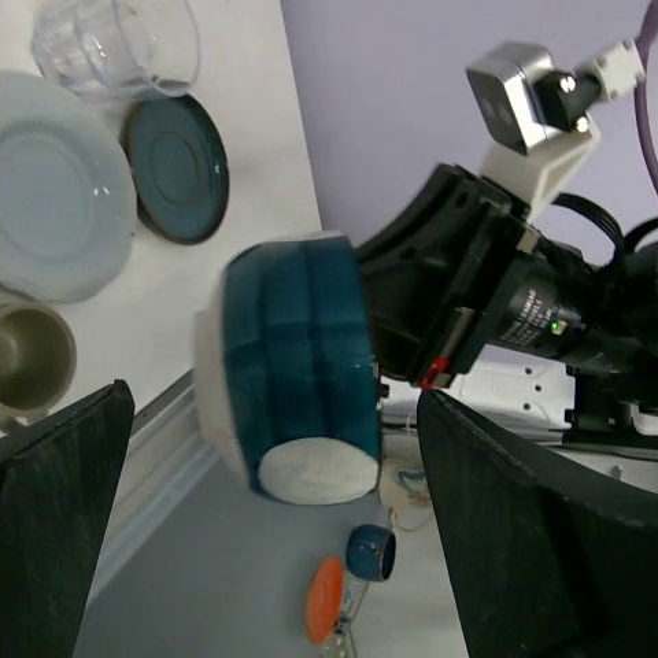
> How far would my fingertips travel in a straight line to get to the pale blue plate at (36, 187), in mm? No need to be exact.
298
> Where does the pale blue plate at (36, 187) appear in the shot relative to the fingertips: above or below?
above
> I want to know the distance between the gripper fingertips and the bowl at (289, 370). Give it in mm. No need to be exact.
28
